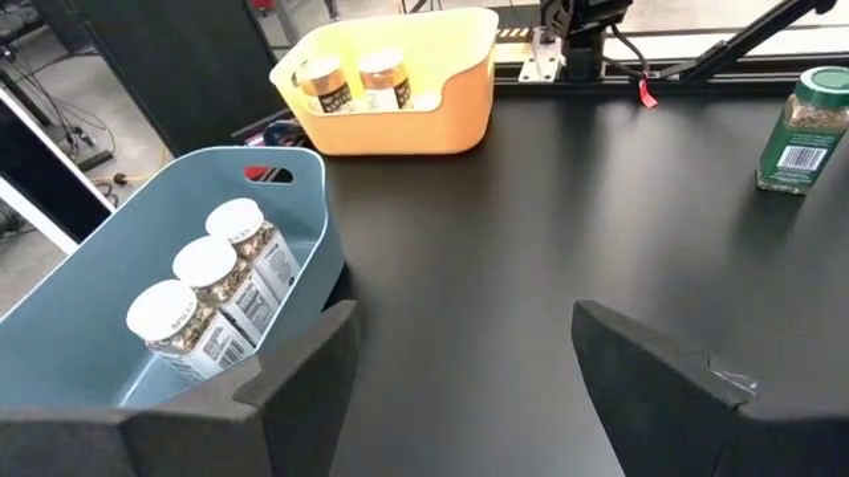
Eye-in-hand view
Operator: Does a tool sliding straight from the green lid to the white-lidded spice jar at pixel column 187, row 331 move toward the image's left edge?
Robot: Yes.
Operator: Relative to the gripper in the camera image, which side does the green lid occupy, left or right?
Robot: Right.
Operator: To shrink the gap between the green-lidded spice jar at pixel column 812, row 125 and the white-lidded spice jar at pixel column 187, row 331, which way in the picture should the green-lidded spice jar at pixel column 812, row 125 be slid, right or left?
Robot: Left.
